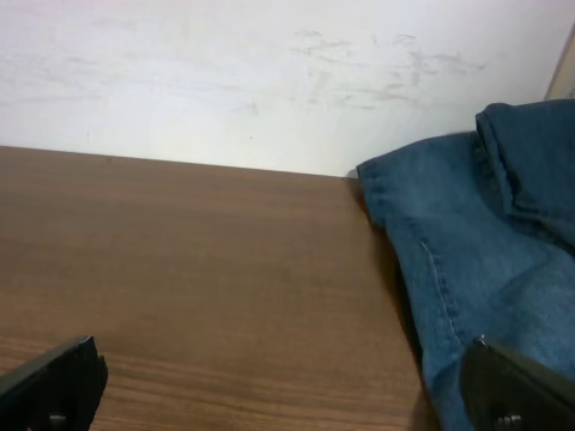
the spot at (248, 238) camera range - 453 mm
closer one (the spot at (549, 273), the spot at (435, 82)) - The spot at (549, 273)
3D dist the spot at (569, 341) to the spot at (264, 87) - 467 mm
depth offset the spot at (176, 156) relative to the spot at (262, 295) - 258 mm
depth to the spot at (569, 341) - 282 mm
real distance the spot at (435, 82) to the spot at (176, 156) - 408 mm
